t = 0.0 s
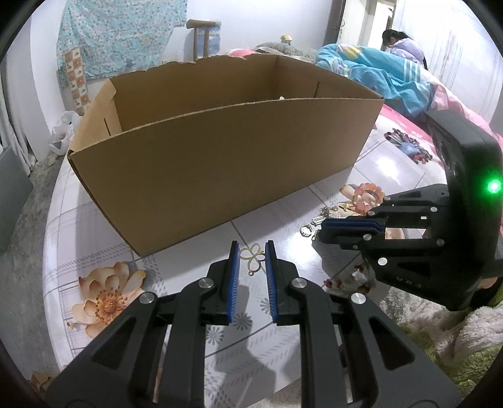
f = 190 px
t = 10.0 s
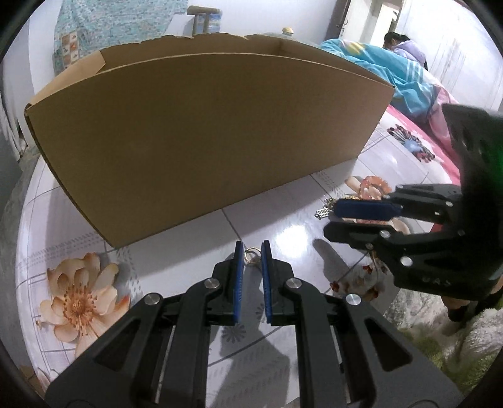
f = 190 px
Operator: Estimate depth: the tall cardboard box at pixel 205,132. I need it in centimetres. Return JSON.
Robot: {"value_cm": 8.6}
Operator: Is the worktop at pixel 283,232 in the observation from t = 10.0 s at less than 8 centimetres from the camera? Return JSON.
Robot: {"value": false}
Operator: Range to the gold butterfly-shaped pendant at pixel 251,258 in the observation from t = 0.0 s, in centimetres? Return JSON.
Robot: {"value_cm": 15.8}
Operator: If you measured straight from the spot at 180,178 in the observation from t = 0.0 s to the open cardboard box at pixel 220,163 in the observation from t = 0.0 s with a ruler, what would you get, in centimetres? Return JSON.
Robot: {"value_cm": 2.7}
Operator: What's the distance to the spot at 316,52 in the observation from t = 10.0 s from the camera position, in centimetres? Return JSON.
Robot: {"value_cm": 21.4}
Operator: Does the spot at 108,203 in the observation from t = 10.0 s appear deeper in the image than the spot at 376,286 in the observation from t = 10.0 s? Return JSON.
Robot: {"value": false}
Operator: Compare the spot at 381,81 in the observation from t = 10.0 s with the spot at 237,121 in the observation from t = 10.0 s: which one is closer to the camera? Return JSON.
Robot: {"value": "spot at 237,121 in the observation from t = 10.0 s"}
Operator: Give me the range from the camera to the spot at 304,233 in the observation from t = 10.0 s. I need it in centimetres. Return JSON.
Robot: {"value_cm": 14.9}
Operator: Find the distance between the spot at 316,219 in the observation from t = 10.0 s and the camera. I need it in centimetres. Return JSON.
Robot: {"value_cm": 16.0}
